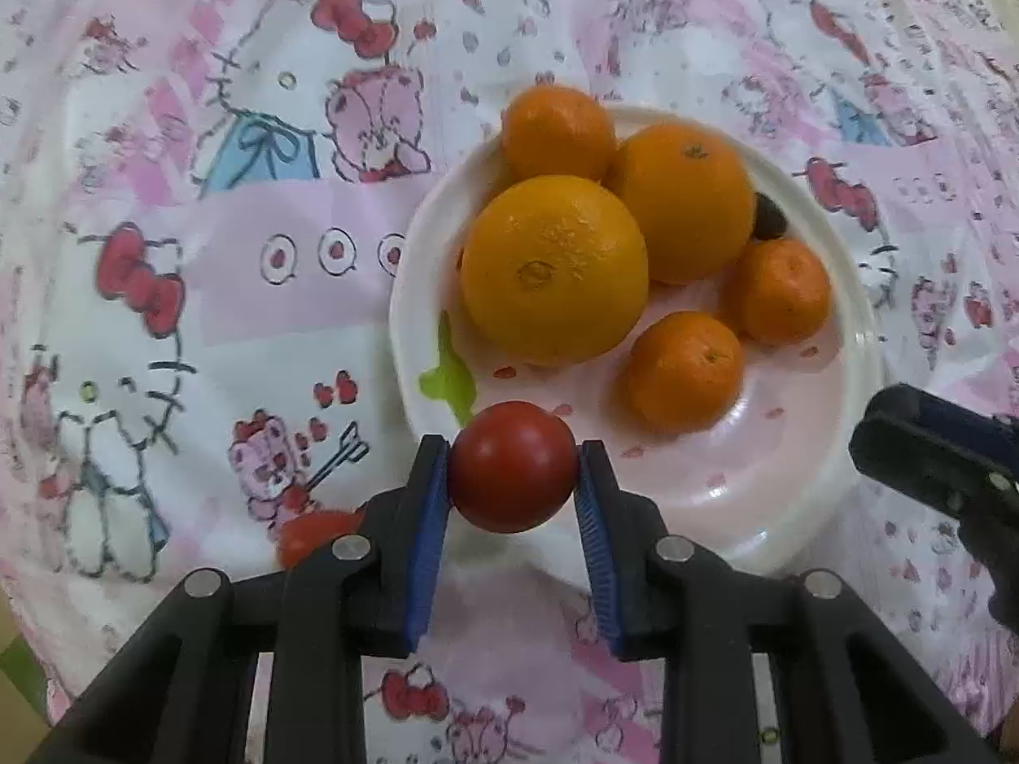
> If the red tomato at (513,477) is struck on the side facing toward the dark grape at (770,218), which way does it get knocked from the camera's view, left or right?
left
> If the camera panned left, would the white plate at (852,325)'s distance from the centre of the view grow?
yes
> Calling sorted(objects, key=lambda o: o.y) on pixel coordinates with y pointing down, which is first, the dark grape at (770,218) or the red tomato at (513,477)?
the dark grape
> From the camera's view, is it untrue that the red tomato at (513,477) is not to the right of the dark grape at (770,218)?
no
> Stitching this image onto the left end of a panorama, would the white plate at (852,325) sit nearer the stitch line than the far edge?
yes
